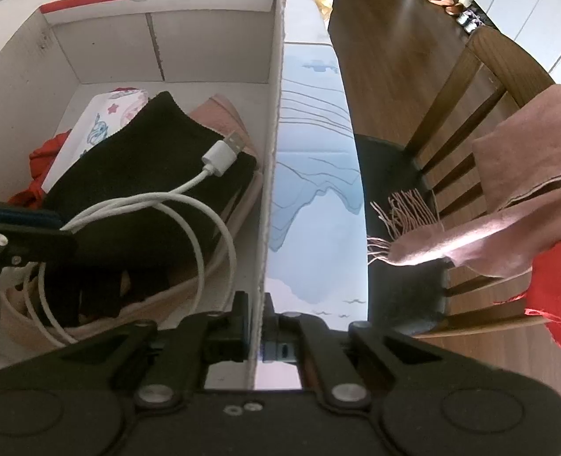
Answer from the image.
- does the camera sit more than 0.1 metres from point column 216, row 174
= Yes.
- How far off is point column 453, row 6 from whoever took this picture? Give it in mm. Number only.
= 1666
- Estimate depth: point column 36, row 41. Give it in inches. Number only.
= 7.3
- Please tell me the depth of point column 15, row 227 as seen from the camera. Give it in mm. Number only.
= 106
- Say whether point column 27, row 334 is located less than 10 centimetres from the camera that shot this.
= No.
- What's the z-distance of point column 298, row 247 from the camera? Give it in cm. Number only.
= 22.7
